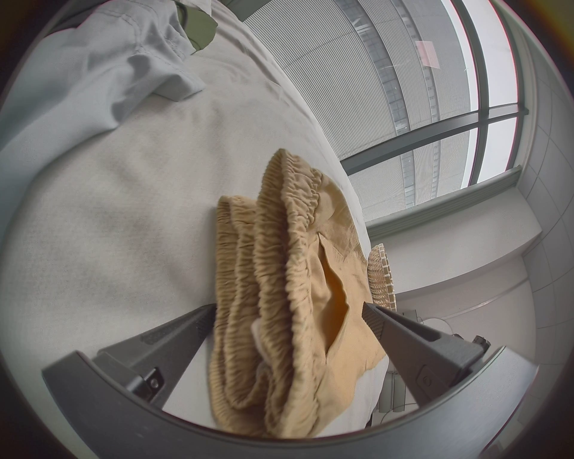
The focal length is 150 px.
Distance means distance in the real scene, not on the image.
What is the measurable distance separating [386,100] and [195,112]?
138.4 centimetres

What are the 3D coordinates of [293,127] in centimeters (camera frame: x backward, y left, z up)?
(-28.8, -1.5, 21.5)

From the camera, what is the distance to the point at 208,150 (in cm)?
9.6

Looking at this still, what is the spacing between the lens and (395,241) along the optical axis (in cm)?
173.9

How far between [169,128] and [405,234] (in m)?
2.27

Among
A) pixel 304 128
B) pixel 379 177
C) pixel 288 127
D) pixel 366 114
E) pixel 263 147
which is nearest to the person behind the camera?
pixel 263 147

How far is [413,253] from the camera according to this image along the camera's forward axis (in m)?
1.55

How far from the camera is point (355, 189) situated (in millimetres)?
1428

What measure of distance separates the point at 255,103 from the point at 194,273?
23.0 cm

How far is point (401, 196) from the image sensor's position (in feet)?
4.65

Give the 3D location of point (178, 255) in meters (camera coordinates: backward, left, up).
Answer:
(-0.064, 0.051, -0.013)

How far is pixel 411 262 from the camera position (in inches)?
60.10

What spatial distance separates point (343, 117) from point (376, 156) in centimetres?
43.0

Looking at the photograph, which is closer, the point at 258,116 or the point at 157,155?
the point at 157,155

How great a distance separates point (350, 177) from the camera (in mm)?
1329

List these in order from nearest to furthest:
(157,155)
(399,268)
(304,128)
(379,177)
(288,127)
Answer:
(157,155)
(288,127)
(304,128)
(379,177)
(399,268)

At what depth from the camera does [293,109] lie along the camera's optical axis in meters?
0.34

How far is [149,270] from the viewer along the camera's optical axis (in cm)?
5.1

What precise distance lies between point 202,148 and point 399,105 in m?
1.48

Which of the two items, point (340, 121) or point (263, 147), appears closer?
point (263, 147)

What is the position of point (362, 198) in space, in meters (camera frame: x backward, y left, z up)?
(-1.506, -0.798, 0.329)

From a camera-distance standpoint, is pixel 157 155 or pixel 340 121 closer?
pixel 157 155

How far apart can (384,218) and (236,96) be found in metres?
1.92
